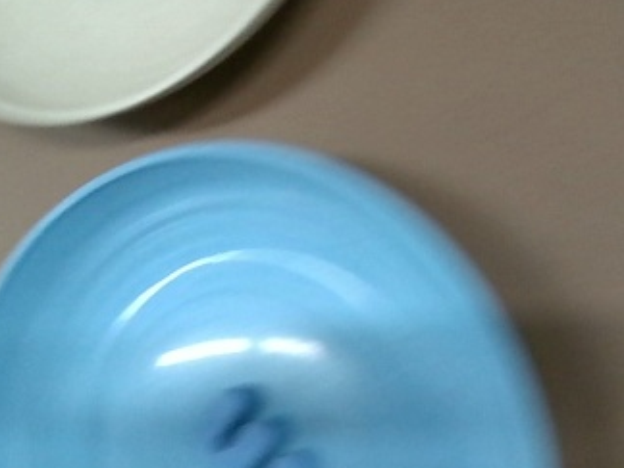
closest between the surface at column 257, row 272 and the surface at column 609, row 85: The surface at column 609, row 85
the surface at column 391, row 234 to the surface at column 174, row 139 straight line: 94 mm
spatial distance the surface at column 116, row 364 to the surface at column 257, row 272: 60 mm
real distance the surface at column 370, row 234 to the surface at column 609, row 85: 76 mm
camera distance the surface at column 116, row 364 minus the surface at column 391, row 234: 49 mm
